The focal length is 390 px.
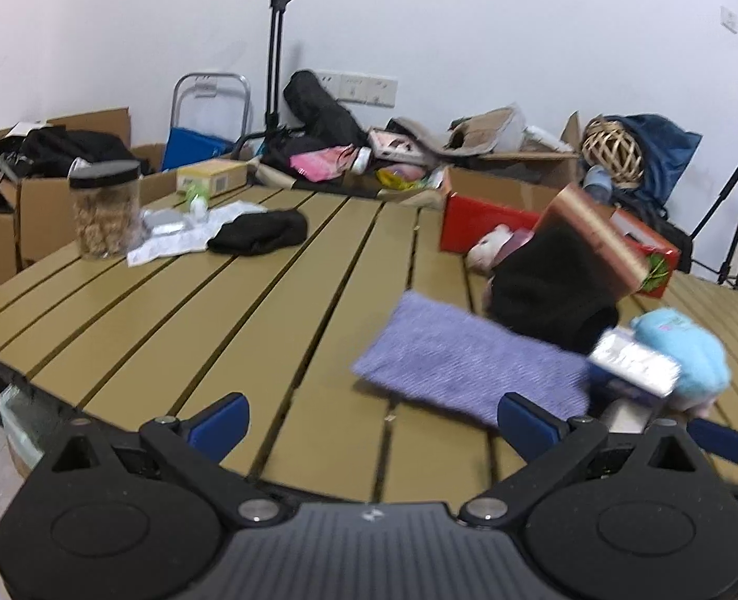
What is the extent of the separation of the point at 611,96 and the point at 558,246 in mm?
1094

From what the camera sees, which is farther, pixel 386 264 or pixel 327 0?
pixel 327 0

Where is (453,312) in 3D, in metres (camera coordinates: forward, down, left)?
(0.260, 0.009, -0.057)

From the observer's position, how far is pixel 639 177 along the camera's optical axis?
0.871 m

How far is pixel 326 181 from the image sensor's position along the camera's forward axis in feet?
2.459

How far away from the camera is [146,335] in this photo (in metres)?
0.253

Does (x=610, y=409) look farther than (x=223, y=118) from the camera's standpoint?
No

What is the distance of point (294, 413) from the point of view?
0.692 ft

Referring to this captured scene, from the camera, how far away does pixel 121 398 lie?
0.194m

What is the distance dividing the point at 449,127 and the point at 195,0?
3.257ft

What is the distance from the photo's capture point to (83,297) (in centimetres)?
28.1

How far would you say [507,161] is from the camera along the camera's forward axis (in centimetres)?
70.8

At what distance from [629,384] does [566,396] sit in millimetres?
41

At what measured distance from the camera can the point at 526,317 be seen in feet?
0.883

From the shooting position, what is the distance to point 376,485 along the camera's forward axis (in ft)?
0.579

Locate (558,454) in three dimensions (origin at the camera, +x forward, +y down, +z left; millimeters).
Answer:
(75, 35, -42)

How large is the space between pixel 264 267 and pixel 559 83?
1.101 m

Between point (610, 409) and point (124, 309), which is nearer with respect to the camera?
point (610, 409)

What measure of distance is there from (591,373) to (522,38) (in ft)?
3.743

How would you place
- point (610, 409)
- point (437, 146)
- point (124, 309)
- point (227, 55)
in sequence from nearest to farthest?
point (610, 409), point (124, 309), point (437, 146), point (227, 55)

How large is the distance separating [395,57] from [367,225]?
2.616 feet

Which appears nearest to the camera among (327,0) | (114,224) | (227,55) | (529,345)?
(529,345)

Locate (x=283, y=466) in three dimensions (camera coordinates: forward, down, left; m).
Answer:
(0.177, 0.082, 0.042)
